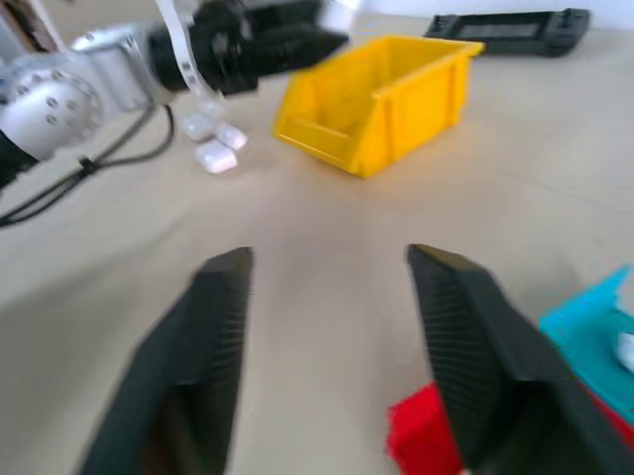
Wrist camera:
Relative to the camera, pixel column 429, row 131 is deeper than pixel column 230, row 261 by 31 cm.
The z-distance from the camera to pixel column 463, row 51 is 37 cm.
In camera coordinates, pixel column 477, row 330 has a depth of 6 cm.
